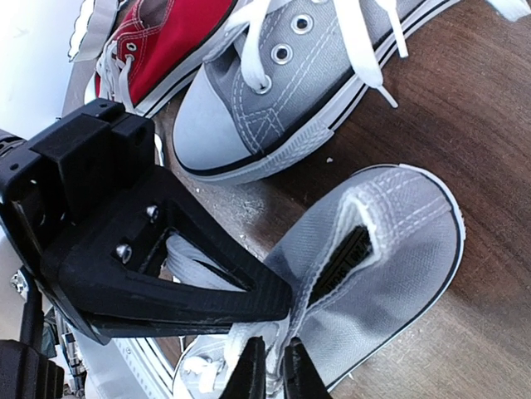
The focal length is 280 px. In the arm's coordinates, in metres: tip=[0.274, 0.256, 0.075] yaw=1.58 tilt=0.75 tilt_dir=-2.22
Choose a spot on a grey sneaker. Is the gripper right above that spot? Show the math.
Grey sneaker: pixel (369, 295)
Spot straight below the gripper: (282, 343)
Offset right in the picture ≈ 0.025 m
Offset up in the picture ≈ 0.017 m
Picture right, in the arm's axes = (cos(yaw), sin(yaw)) = (cos(1.58), sin(1.58)) = (-0.009, 1.000)
Picture up, in the arm's axes = (-sin(yaw), cos(yaw)) = (-1.000, -0.009)
Move = offset right × picture right + offset up × picture up = 0.025 × (-0.009, 1.000) + 0.017 × (-1.000, -0.009) = (-0.017, 0.025) m
Target = tip + move = (0.274, 0.256) + (-0.017, 0.025) = (0.257, 0.281) m
Distance to move = √((-0.017)² + 0.025²) = 0.030 m
Lined up (within 0.02 m)? 0.030 ≥ 0.02, so no
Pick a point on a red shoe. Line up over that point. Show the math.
Red shoe: pixel (152, 57)
Spot straight below the gripper: (282, 343)
Offset right in the picture ≈ -0.129 m
Offset up in the picture ≈ 0.168 m
Picture right, in the arm's axes = (cos(yaw), sin(yaw)) = (cos(1.58), sin(1.58)) = (-0.009, 1.000)
Picture up, in the arm's axes = (-sin(yaw), cos(yaw)) = (-1.000, -0.009)
Move = offset right × picture right + offset up × picture up = -0.129 × (-0.009, 1.000) + 0.168 × (-1.000, -0.009) = (-0.167, -0.131) m
Target = tip + move = (0.274, 0.256) + (-0.167, -0.131) = (0.107, 0.125) m
Distance to move = √((-0.167)² + (-0.131)²) = 0.212 m
Lined up before the move (within 0.02 m)? 0.212 ≥ 0.02, so no
